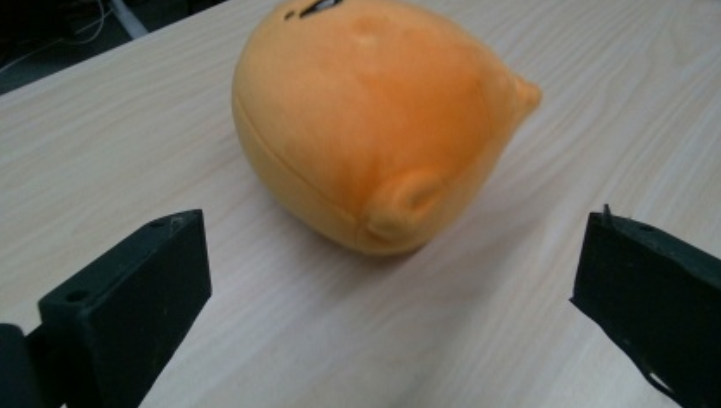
How do the spot at column 626, row 132 and the plush toy located at column 372, row 118 compare, which is closer to the camera? Answer: the plush toy located at column 372, row 118
How do the spot at column 113, row 267 and the spot at column 595, row 165 compare, which is closer to the camera? Answer: the spot at column 113, row 267
How do the spot at column 580, row 54 and the spot at column 343, row 42 compare, which is closer to the camera? Answer: the spot at column 343, row 42
How do the spot at column 687, row 51 and the spot at column 519, row 289 compare, which is closer to the camera? Answer: the spot at column 519, row 289
How much is the distance from the plush toy located at column 372, row 118 to the spot at column 687, row 51? In centimeters, please. A rough figure will do. Write numbers in words. Answer: thirty-one centimetres
The spot at column 519, row 289 to the spot at column 595, row 165, how far? In centimeters, please. A rough figure will do. Write numbers in words. Answer: ten centimetres
